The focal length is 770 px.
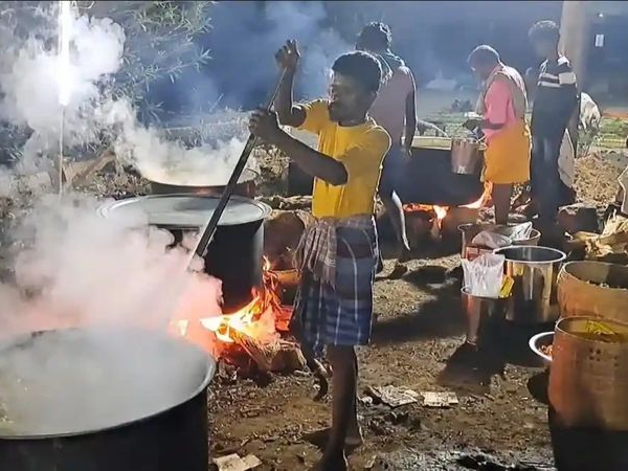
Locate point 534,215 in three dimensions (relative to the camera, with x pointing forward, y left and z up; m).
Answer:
(8.63, -2.44, 0.23)

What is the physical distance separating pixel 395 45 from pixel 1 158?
265 inches

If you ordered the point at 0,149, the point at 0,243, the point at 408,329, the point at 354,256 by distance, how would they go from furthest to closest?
the point at 0,149 → the point at 0,243 → the point at 408,329 → the point at 354,256

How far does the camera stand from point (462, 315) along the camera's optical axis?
20.2ft

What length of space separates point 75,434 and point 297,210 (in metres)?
5.71

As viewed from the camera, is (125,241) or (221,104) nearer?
(125,241)

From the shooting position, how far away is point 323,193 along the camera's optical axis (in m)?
3.61

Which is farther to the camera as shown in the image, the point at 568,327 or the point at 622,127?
the point at 622,127

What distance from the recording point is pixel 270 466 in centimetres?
393

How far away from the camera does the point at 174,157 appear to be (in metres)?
7.79

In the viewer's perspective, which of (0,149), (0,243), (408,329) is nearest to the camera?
(408,329)

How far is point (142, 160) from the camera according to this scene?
318 inches

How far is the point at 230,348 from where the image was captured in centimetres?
499

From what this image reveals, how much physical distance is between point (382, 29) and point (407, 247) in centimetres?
203

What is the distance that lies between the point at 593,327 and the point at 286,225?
281cm

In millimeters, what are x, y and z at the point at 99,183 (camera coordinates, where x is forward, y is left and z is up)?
(8762, 2448, 593)

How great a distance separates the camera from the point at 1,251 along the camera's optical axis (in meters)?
6.89

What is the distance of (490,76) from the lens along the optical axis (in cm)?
705

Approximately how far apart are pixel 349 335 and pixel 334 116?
103 cm

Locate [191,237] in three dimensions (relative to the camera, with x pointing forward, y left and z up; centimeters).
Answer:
(474, 76, -1)

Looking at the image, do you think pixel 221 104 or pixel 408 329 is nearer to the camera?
pixel 408 329

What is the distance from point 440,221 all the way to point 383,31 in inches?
84.7

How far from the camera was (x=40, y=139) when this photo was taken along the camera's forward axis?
972 centimetres
